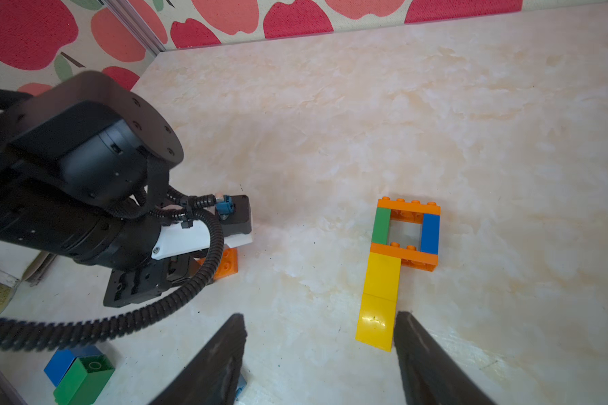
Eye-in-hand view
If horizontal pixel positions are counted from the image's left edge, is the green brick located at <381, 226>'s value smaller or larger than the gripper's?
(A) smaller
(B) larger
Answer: B
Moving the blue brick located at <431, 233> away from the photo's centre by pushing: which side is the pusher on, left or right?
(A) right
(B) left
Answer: B
